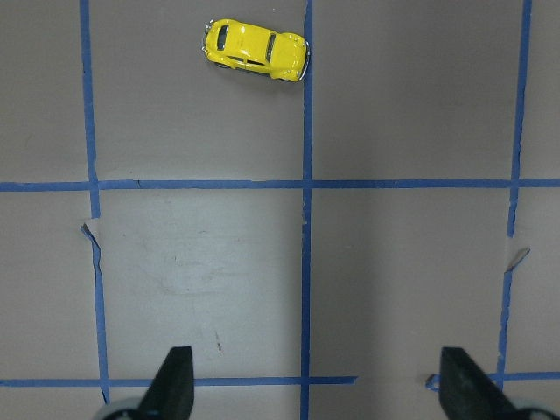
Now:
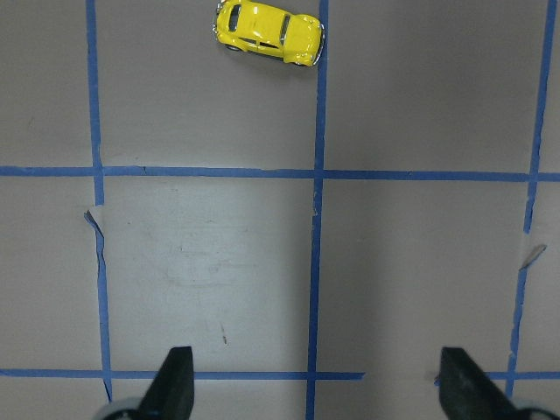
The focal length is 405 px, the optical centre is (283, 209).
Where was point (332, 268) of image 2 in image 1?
[322, 275]
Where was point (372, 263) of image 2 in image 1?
[361, 270]
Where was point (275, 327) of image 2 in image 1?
[268, 334]
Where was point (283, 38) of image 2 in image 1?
[269, 56]
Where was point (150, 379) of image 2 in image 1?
[147, 387]
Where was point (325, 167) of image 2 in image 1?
[313, 177]
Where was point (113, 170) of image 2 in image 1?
[108, 184]
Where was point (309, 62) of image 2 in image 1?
[295, 78]
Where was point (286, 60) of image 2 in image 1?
[273, 76]
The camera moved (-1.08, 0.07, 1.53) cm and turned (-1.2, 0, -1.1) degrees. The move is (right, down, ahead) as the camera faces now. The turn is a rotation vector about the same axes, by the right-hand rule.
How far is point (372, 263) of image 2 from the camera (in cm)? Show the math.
Match in image 1: (361, 270)
Lens distortion: small
Without the rotation = (361, 270) rotated by (1.2, 0, 1.1) degrees = (360, 263)
Shift in x = 360 - 372 = -12 px
Pixels from centre = 360 - 283 = 77 px
Depth = (focal length * move right - pixels from centre * move ahead) / shift = (405 * (-1.08) - 77 * 1.53) / (-12) = (-437.4 - 117.81) / (-12) = -555.21 / (-12) = 46.3 cm
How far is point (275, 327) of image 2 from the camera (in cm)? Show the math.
Match in image 1: (268, 334)
Lens distortion: small
Without the rotation = (268, 334) rotated by (1.2, 0, 1.1) degrees = (266, 324)
Shift in x = 266 - 275 = -9 px, too small to triangulate
Depth by eye ≈ 47.3 cm
